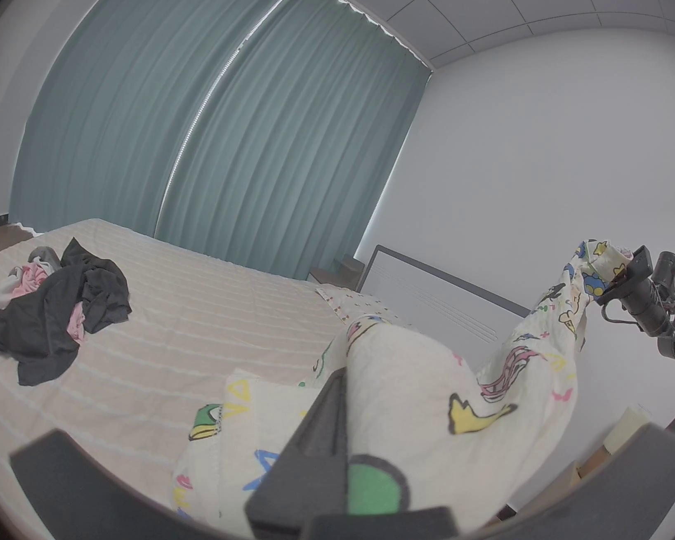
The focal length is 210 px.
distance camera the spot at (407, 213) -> 1544mm.
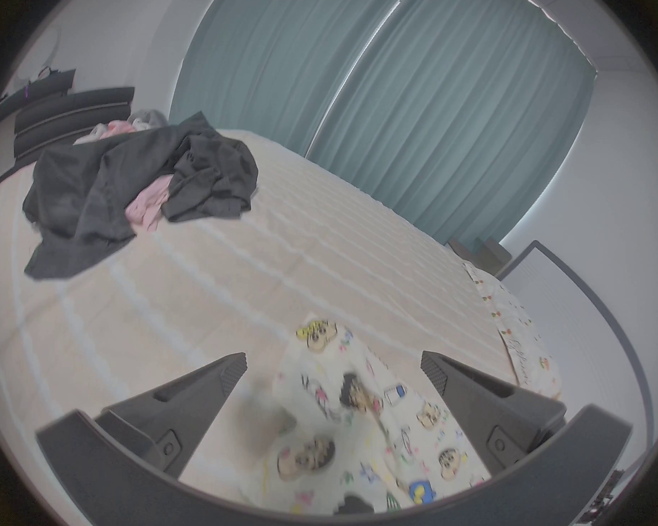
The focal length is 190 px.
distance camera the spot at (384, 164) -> 1149mm.
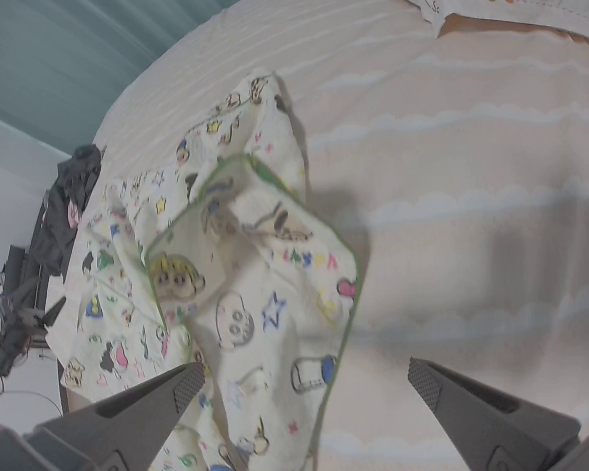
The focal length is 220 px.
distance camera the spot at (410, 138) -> 148mm.
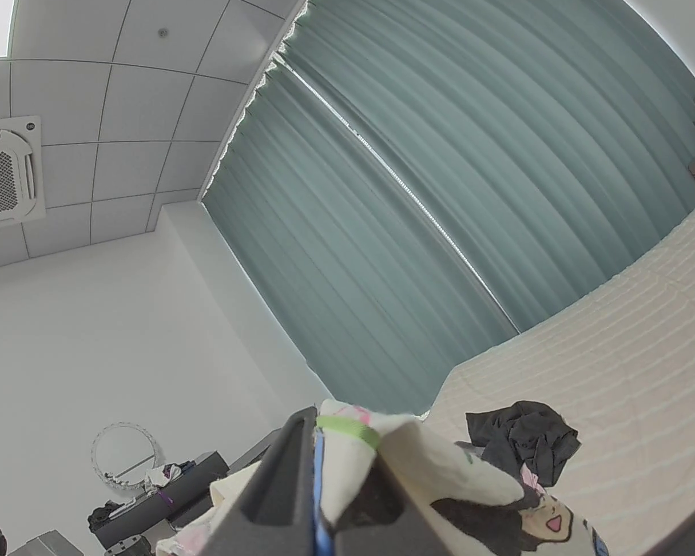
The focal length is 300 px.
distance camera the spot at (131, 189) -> 2094mm.
